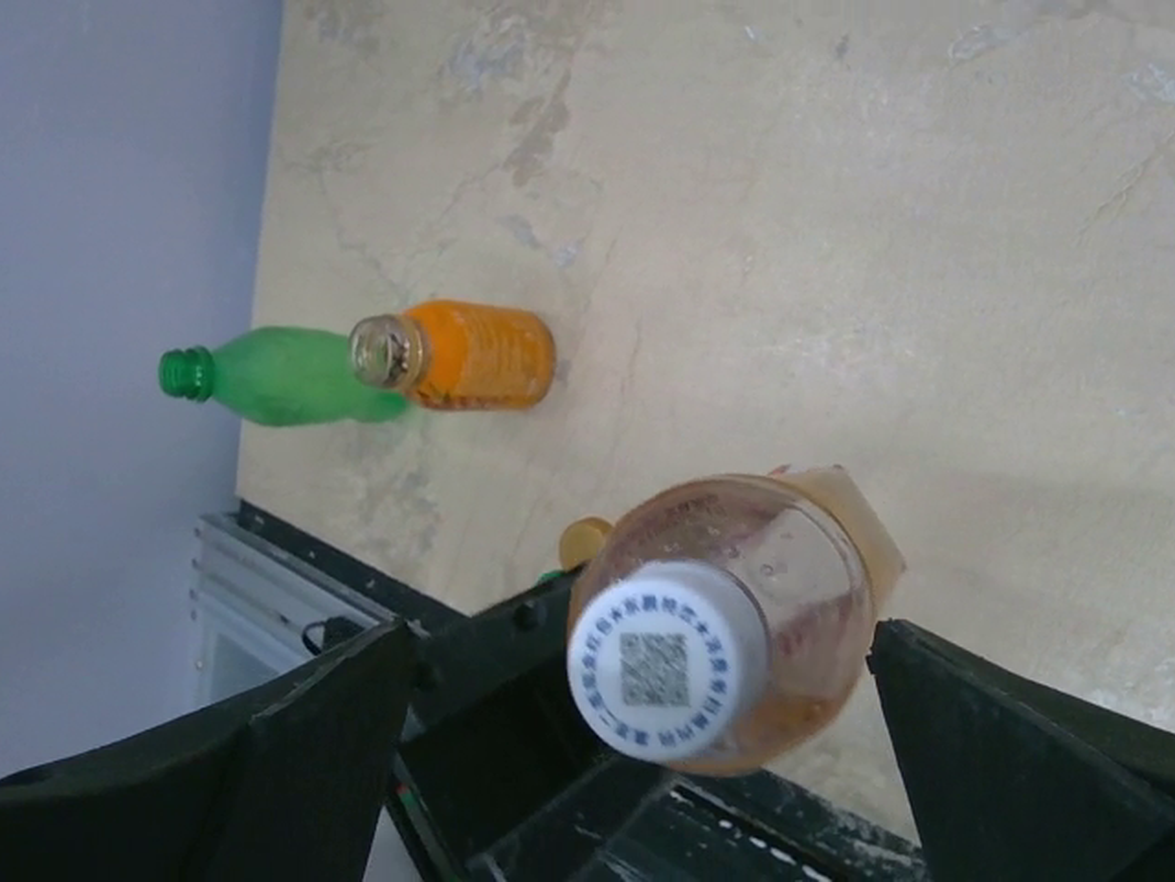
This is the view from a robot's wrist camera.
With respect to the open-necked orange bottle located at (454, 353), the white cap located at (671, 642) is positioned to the right in the frame.
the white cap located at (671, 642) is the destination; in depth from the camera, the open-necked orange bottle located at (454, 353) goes closer
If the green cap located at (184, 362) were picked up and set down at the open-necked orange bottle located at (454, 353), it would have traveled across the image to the right.
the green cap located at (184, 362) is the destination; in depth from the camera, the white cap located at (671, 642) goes farther
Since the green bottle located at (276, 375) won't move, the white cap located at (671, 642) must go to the left in the image to meet it.
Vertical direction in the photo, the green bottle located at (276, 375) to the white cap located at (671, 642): down.
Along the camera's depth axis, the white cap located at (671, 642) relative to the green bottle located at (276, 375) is closer.
